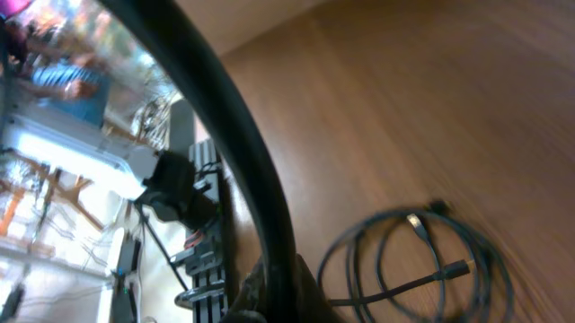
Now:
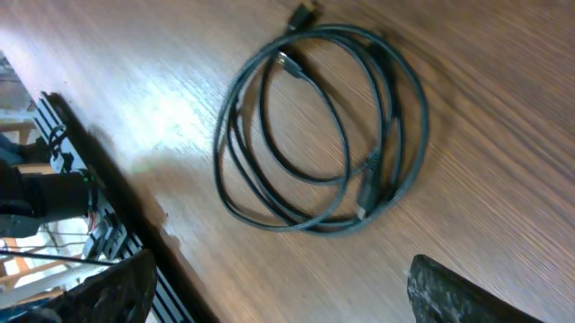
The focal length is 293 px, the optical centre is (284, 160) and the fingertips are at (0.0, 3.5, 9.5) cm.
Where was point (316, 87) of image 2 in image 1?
[434, 254]
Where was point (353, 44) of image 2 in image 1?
[472, 242]
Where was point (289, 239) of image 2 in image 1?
out of view
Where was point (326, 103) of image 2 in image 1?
[437, 268]
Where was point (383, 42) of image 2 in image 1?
[494, 252]
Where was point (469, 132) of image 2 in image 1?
out of view
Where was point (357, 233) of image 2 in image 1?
out of view
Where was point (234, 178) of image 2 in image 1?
[336, 274]
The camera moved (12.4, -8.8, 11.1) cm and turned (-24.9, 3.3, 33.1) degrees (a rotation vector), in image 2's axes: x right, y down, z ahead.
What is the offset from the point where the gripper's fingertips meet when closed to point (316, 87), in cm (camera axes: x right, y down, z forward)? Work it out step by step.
In image 1: (434, 254)
Lens distortion: small
With the camera's turn undone = (434, 254) rotated by (24.9, -3.3, -33.1) degrees = (407, 38)
Shift in x = 407 - 316 = 91 px
Pixels from centre = 407 - 284 = 123 px
Depth = (focal length · move right - pixels from centre · move ahead) / shift = (293 · 12.4 - 123 · 11.1) / 91 = (3633.2 - 1365.3) / 91 = 2267.9 / 91 = 24.9 cm
Right of the camera = (x - centre x) · depth / focal length = (316 - 284) · 24.9 / 293 = 2.7 cm
Down from the camera = (y - centre y) · depth / focal length = (87 - 160) · 24.9 / 293 = -6.2 cm
Offset = (right, down, depth) - fingertips = (2.7, -6.2, 24.9) - (0.0, 3.5, 9.5) = (2.7, -9.7, 15.4) cm
Would closing now pinch that exact spot? no
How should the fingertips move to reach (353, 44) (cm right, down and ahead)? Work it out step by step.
In image 1: (472, 242)
Lens distortion: small
With the camera's turn undone = (472, 242) rotated by (24.9, -3.3, -33.1) degrees = (436, 5)
Shift in x = 436 - 353 = 83 px
Pixels from centre = 436 - 284 = 152 px
Depth = (focal length · move right - pixels from centre · move ahead) / shift = (293 · 12.4 - 152 · 11.1) / 83 = (3633.2 - 1687.2) / 83 = 1946 / 83 = 23.4 cm
Right of the camera = (x - centre x) · depth / focal length = (353 - 284) · 23.4 / 293 = 5.5 cm
Down from the camera = (y - centre y) · depth / focal length = (44 - 160) · 23.4 / 293 = -9.3 cm
Offset = (right, down, depth) - fingertips = (5.5, -9.3, 23.4) - (0.0, 3.5, 9.5) = (5.5, -12.8, 13.9) cm
Would closing now pinch that exact spot? no
